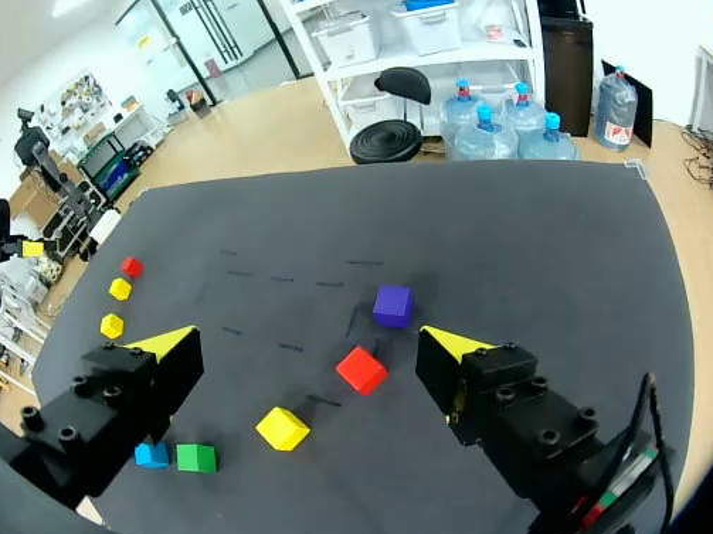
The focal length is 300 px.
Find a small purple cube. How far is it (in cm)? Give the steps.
Position in the image: (393, 306)
Edge pixels: (374, 307), (413, 307)
Apparent size = 413 - 374 = 39 px
True size ~ 3.6 cm
Depth = focal length * true size / apparent size = 300 * 3.6 / 39 = 27.7 cm
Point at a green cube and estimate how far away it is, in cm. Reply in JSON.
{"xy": [194, 456], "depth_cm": 21.2}
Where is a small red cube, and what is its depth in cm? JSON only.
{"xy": [359, 367], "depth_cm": 23.3}
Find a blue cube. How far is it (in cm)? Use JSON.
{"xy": [148, 455], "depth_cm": 21.9}
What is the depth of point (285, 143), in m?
2.288
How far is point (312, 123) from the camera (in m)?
2.344
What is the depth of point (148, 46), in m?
3.195
